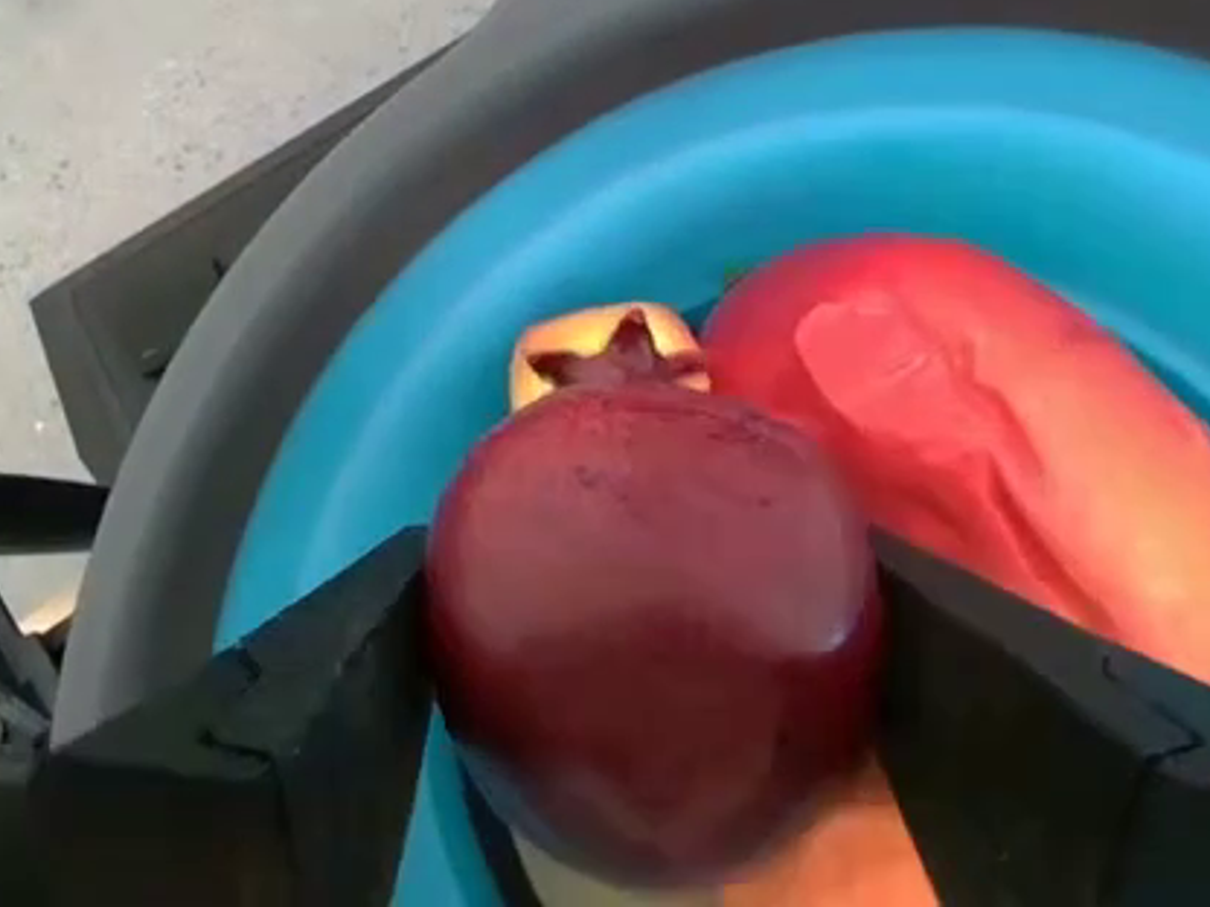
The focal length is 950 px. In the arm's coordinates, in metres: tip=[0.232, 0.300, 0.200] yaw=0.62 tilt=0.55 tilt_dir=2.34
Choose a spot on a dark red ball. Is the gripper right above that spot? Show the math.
Dark red ball: pixel (658, 620)
Spot straight below the gripper: (632, 557)
Offset right in the picture ~ 0.002 m
Offset up in the picture ~ -0.006 m
Picture right, in the arm's axes = (cos(yaw), sin(yaw)) = (cos(0.62), sin(0.62)) = (0.814, 0.581)
Picture up, in the arm's axes = (-sin(yaw), cos(yaw)) = (-0.581, 0.814)
Move = offset right * picture right + offset up * picture up = 0.002 * (0.814, 0.581) + (-0.006) * (-0.581, 0.814) = (0.005, -0.004) m
New position = tip + move = (0.232, 0.300) + (0.005, -0.004) = (0.237, 0.296) m
Length of the move = sqrt(0.005**2 + (-0.004)**2) = 0.006 m
Lined up (within 0.02 m)? 0.006 < 0.02, so yes
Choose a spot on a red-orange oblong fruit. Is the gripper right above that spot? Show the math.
Red-orange oblong fruit: pixel (1004, 443)
Spot straight below the gripper: (632, 557)
Offset right in the picture ~ 0.044 m
Offset up in the picture ~ 0.013 m
Picture right, in the arm's axes = (cos(yaw), sin(yaw)) = (cos(0.62), sin(0.62)) = (0.814, 0.581)
Picture up, in the arm's axes = (-sin(yaw), cos(yaw)) = (-0.581, 0.814)
Move = offset right * picture right + offset up * picture up = 0.044 * (0.814, 0.581) + 0.013 * (-0.581, 0.814) = (0.028, 0.036) m
New position = tip + move = (0.232, 0.300) + (0.028, 0.036) = (0.260, 0.336) m
Length of the move = sqrt(0.028**2 + 0.036**2) = 0.046 m
Lined up (within 0.02 m)? 0.046 >= 0.02, so no
